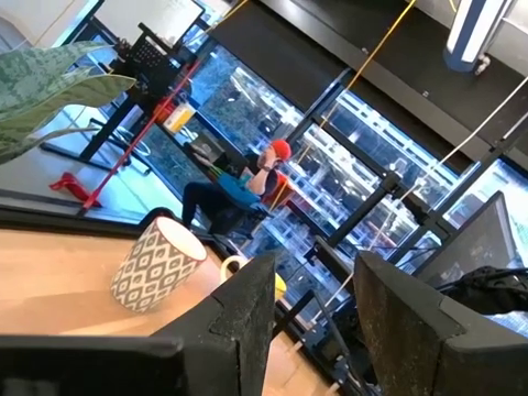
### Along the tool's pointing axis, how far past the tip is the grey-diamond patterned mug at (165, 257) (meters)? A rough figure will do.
0.28

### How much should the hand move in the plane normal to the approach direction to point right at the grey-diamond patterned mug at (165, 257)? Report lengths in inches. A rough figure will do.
6 left, 6 down

